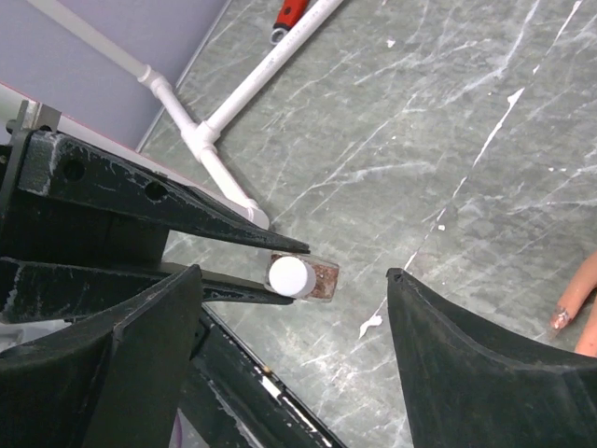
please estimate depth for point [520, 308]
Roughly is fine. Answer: 15 inches, roughly.
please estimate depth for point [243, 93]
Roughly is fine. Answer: 24 inches, roughly.
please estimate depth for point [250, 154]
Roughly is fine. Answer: 24 inches, roughly.
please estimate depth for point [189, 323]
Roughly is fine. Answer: 5 inches, roughly.
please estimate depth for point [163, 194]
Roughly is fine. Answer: 7 inches, roughly.
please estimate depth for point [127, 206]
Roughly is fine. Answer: 6 inches, roughly.
